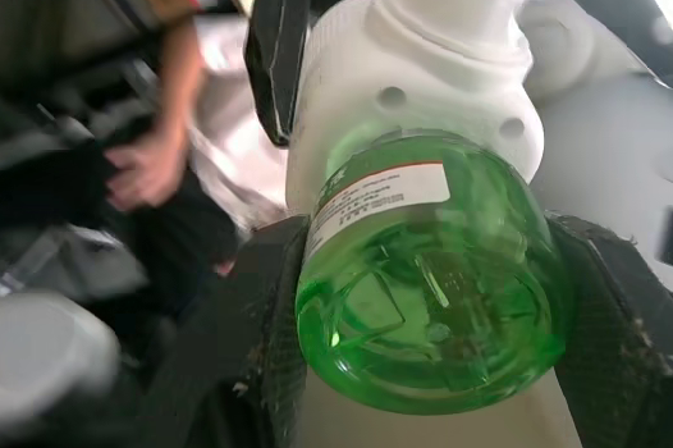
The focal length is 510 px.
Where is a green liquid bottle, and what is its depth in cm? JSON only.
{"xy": [436, 302], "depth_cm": 7.4}
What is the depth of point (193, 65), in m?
0.91
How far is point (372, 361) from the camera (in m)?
0.08
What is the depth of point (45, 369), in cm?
30.2
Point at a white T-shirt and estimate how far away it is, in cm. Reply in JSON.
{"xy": [241, 181], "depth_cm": 97.6}
